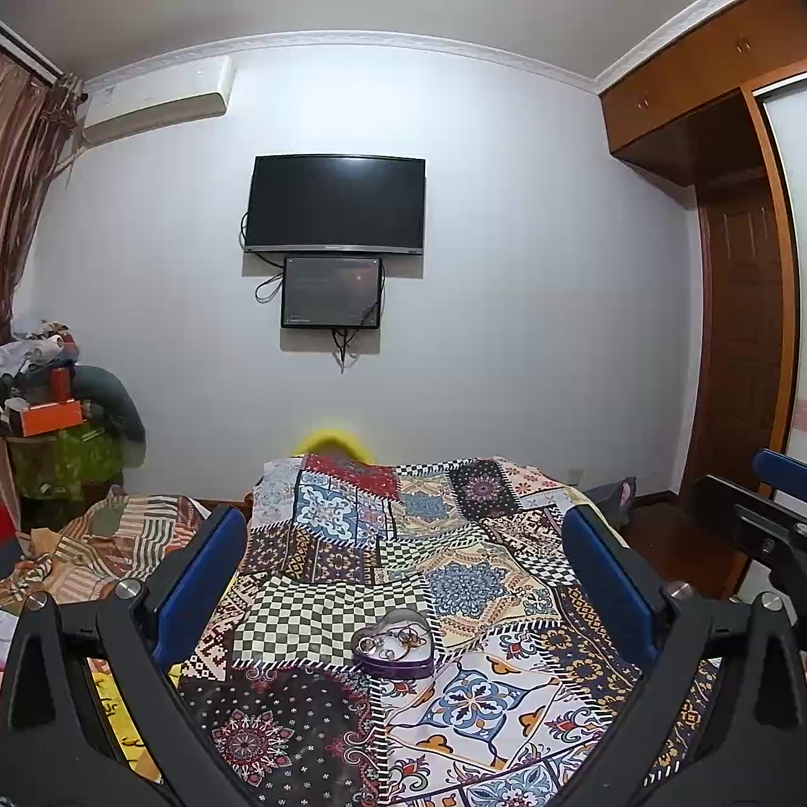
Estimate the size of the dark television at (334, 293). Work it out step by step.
Physical size ≈ 39.2 cm
Edges: (283, 291), (381, 295)
Apparent size = sqrt((381 - 283)^2 + (295 - 291)^2) = 98 px
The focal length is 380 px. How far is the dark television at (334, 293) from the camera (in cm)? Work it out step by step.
Distance = focal length * physical size / apparent size = 380 * 39.2 / 98 = 152.0 cm
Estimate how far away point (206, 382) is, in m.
1.487
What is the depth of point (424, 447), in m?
1.689
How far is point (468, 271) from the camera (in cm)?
157.9
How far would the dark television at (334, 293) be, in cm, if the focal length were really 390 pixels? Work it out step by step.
Distance = focal length * physical size / apparent size = 390 * 39.2 / 98 = 156.0 cm
